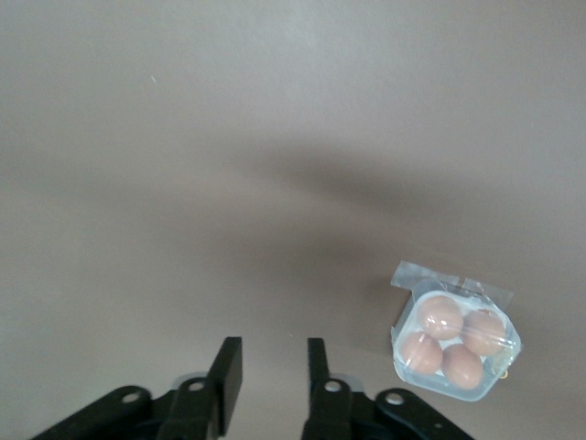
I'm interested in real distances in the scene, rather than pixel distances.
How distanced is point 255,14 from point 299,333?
336 mm

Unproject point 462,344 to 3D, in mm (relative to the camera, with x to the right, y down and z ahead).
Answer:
(172, 124, 363)

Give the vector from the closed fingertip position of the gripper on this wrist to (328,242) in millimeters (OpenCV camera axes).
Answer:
(45, -43, 214)

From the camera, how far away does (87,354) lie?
457 millimetres

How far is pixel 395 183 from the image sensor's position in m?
0.351

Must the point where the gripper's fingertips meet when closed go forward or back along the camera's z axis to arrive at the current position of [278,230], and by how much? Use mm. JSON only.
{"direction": "forward", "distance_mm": 213}

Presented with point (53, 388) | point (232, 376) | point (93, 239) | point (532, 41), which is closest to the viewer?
point (232, 376)

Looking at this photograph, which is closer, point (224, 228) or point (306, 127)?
point (306, 127)

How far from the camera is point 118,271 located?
0.410 meters

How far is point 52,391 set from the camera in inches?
19.12

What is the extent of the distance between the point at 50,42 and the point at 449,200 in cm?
40.6

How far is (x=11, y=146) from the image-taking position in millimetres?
364

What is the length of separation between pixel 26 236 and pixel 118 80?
0.217 metres

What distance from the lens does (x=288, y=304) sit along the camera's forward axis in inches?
16.14

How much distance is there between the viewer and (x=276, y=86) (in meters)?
0.326

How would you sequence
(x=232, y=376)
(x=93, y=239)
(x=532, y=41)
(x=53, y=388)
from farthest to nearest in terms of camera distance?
1. (x=53, y=388)
2. (x=93, y=239)
3. (x=532, y=41)
4. (x=232, y=376)

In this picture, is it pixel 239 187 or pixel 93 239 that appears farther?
pixel 93 239

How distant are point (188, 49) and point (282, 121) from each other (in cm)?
10.6

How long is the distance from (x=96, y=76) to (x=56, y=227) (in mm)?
175

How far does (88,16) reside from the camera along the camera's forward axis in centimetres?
31.5

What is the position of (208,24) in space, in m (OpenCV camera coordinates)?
(-0.077, -0.176, 0.311)

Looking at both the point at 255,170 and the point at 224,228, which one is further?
the point at 224,228

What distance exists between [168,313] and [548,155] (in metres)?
0.436

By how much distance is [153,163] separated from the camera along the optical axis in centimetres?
36.1

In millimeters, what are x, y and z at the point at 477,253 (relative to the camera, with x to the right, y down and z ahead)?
(191, 31, 371)

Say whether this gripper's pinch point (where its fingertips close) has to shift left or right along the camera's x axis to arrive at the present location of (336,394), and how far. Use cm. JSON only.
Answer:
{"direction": "right", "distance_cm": 2.3}

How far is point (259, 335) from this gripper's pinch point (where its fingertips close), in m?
0.277
